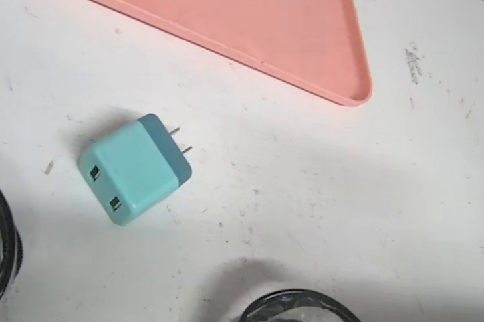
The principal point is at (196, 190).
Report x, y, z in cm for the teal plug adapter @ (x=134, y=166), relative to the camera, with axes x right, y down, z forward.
[-3.1, -1.0, 22.7]
